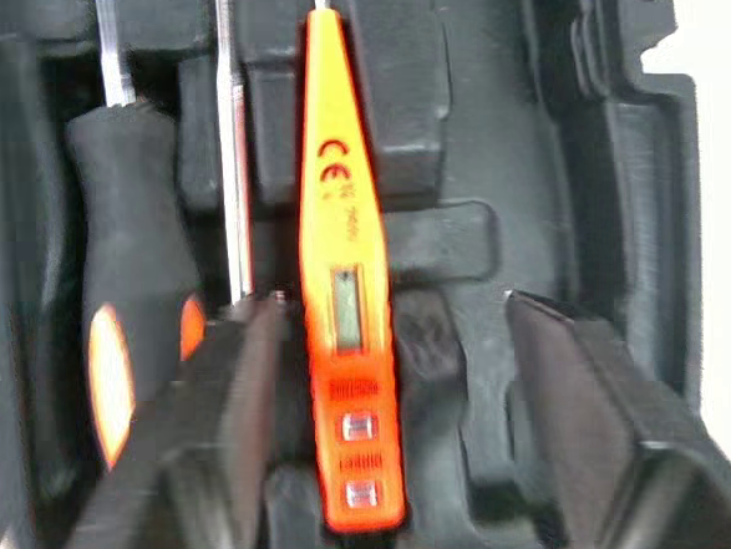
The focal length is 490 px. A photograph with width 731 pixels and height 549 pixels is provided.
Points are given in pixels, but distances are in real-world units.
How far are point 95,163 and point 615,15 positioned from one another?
0.114 metres

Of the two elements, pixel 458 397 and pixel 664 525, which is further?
pixel 458 397

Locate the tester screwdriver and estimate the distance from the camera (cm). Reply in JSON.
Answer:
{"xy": [344, 294], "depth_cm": 10.1}

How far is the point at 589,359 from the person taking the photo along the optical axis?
75 mm

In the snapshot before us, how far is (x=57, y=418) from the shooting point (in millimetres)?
92

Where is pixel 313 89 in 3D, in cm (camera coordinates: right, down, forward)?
(-1.1, -3.9, 10.3)

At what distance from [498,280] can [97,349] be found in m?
0.092

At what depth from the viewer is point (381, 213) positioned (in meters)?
0.119

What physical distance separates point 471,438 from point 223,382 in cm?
7.1

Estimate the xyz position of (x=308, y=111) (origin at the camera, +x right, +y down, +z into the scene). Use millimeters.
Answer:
(-12, -34, 104)

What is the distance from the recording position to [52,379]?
0.300 ft

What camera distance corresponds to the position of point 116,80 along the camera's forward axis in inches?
3.90

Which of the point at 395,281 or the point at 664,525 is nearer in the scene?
the point at 664,525

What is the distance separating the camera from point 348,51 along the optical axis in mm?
106

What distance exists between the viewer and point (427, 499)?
0.342ft

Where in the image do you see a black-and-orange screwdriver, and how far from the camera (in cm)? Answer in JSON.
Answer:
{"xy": [125, 344], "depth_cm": 9.2}

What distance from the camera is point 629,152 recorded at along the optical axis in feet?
0.364

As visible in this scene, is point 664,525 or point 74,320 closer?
point 664,525

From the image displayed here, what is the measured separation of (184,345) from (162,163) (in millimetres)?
37
